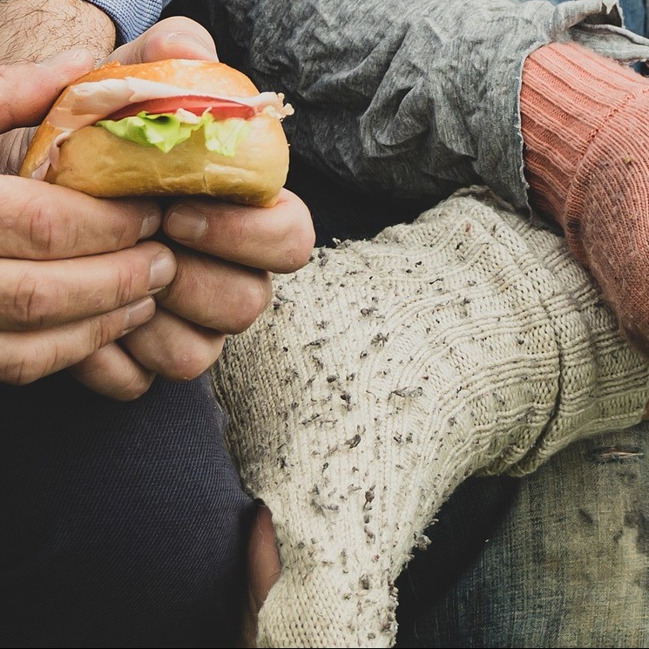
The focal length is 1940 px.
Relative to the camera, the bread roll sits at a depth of 70.1 cm.
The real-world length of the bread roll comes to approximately 9.3 cm.
